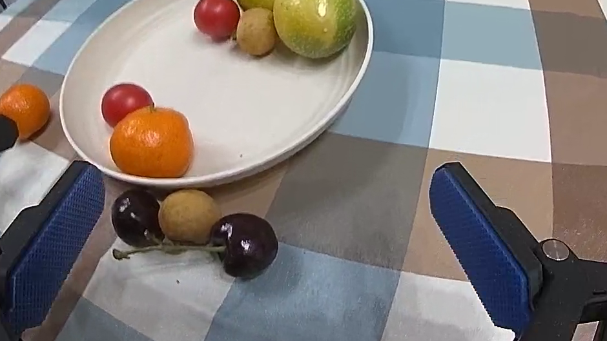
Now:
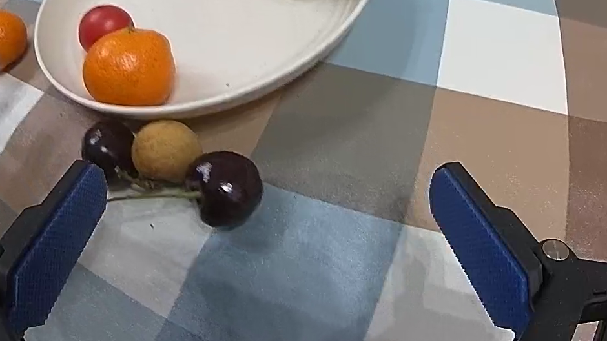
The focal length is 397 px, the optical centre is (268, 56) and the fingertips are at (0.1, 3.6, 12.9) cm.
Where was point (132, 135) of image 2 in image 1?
[158, 202]
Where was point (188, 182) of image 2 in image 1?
[212, 240]
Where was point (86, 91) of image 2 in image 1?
[114, 164]
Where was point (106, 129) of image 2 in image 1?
[134, 198]
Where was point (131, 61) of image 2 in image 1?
[155, 138]
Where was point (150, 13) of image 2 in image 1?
[167, 91]
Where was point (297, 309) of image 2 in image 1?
out of view
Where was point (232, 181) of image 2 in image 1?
[251, 238]
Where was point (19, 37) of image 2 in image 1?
[43, 109]
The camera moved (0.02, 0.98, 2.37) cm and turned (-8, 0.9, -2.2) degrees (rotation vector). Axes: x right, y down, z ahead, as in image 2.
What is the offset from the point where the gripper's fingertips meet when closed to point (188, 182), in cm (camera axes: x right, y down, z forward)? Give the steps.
Same point in image 1: (212, 240)
Lens distortion: too large to triangulate
Estimated depth ≈ 14.7 cm
Right of the camera ≈ -3.1 cm
Down from the camera ≈ 4.9 cm
From the fingertips = (right, down, depth) − fingertips = (-3.1, 4.9, 14.7) − (0.1, 3.6, 12.9) = (-3.2, 1.3, 1.8) cm
Between the fingers? maybe
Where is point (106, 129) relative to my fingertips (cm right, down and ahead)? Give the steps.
Same point in image 1: (134, 198)
Lens distortion: large, but it has little effect on this depth
Corrected for the turn = (134, 198) rotated by (8, -0.9, 2.2) degrees = (128, 134)
Disparity in x = 128 − 106 = 22 px
Pixels from centre = 128 − 268 = -140 px
Depth = (focal length × move right − pixels from centre × move ahead) ÷ disparity = (397 × 0.02 − (-140) × 2.37) ÷ 22 = (7.94 − (-331.8)) ÷ 22 = 339.74 ÷ 22 = 15.4 cm
Right of the camera ≈ -6.8 cm
Down from the camera ≈ 3.1 cm
From the fingertips = (right, down, depth) − fingertips = (-6.8, 3.1, 15.4) − (0.1, 3.6, 12.9) = (-6.9, -0.5, 2.5) cm
Between the fingers? no
